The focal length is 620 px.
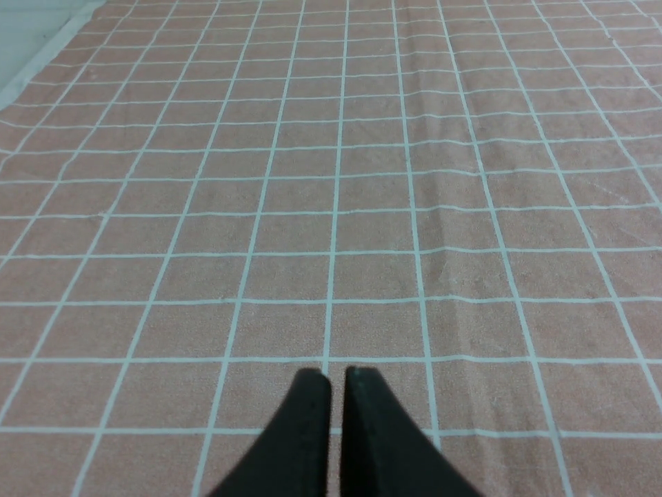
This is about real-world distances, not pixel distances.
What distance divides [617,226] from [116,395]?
0.280 meters

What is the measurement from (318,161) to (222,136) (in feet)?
0.276

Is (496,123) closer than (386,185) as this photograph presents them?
No

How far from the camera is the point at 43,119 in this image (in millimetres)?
499

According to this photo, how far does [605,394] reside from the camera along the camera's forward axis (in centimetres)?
26.9

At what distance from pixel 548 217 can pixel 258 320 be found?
18.1cm

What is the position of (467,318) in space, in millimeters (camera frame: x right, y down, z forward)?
(67, 34, 307)

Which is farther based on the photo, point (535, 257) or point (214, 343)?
point (535, 257)

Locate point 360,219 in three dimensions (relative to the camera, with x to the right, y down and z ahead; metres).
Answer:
(0.018, -0.018, 0.375)

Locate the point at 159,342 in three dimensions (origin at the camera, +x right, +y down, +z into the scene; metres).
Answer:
(-0.084, 0.046, 0.306)

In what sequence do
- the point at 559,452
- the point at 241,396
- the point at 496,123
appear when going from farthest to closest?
the point at 496,123
the point at 241,396
the point at 559,452

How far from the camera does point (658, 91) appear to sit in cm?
48.0

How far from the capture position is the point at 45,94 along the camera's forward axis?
0.533 metres

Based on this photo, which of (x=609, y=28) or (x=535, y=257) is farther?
(x=609, y=28)

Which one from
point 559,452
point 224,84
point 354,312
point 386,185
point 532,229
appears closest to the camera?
point 559,452

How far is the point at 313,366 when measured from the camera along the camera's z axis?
28.9cm

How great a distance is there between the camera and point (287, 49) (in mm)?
583

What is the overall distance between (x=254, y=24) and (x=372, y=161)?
0.292 m

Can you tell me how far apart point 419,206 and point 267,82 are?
220 millimetres

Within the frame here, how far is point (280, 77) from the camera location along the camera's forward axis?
53.8 centimetres

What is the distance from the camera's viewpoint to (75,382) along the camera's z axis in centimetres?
28.9

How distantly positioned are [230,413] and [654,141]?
1.094 ft

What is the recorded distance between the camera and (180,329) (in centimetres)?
31.2
